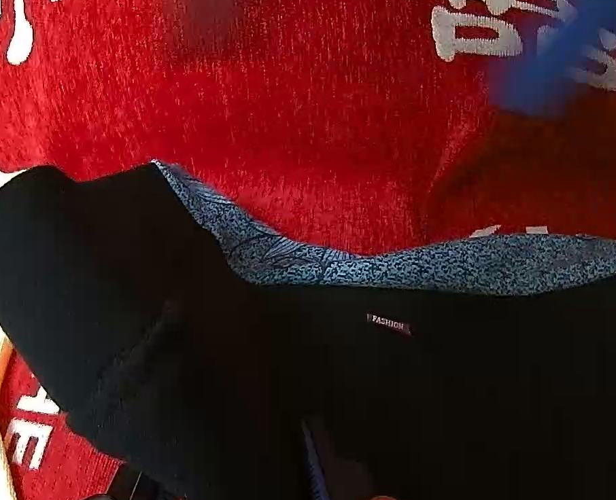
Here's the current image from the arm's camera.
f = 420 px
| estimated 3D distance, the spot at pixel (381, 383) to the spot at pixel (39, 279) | 0.153m |
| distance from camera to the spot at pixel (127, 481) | 0.077m |
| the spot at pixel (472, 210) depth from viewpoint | 0.285m |
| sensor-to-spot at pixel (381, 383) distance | 0.179m |
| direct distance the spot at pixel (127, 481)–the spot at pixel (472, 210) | 0.274m |
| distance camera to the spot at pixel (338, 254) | 0.229m |
